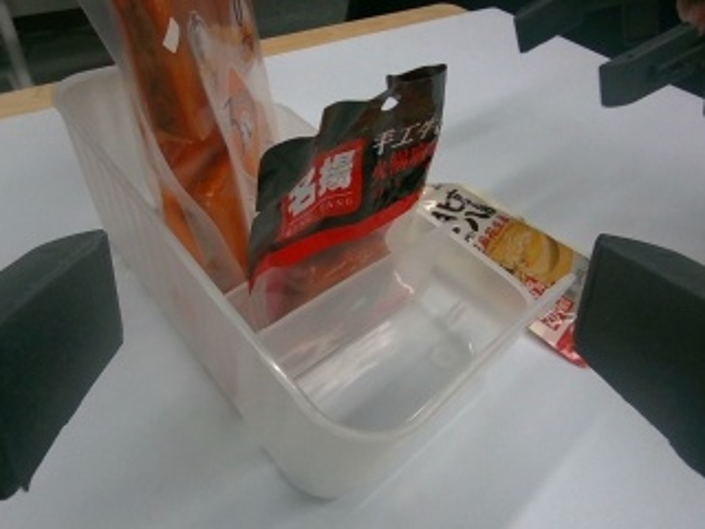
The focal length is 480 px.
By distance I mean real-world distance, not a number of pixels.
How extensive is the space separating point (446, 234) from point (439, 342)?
0.062 metres

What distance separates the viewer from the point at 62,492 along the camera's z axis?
0.616 feet

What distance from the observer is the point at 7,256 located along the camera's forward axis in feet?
0.864

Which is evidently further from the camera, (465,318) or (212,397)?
(465,318)

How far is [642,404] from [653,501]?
201 millimetres

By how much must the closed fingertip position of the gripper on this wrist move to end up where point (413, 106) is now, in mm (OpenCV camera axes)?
(25, -52, 66)

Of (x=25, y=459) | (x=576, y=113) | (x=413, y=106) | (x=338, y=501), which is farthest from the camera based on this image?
(x=576, y=113)

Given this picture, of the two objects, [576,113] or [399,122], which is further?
[576,113]

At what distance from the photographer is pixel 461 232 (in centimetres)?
31.5

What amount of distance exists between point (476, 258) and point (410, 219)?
40 mm

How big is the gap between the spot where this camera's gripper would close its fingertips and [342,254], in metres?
0.095

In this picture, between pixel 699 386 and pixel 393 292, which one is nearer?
pixel 699 386

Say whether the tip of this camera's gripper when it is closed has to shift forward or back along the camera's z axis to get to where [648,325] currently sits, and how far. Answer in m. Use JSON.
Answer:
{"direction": "back", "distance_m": 0.031}

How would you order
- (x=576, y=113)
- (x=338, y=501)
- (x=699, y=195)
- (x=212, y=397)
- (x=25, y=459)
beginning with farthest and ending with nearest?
1. (x=576, y=113)
2. (x=699, y=195)
3. (x=212, y=397)
4. (x=338, y=501)
5. (x=25, y=459)

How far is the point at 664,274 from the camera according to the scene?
0.074 m

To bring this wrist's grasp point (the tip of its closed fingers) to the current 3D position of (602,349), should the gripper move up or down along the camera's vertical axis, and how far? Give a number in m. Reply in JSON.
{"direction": "down", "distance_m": 0.019}

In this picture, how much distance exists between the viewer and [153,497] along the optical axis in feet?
0.633

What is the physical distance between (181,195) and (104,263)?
94 mm

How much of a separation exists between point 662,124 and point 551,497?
440 millimetres

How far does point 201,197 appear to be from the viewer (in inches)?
7.43

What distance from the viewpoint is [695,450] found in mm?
70

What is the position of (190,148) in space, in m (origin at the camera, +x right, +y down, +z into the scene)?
(-0.062, -0.044, 0.178)

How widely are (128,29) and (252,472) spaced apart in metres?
0.178

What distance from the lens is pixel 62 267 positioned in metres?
0.069

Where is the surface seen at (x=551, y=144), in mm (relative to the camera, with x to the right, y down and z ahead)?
(180, -109, 448)

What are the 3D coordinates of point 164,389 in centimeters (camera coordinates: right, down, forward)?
(-9.2, 6.1, 22.6)

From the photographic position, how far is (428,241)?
24.8cm
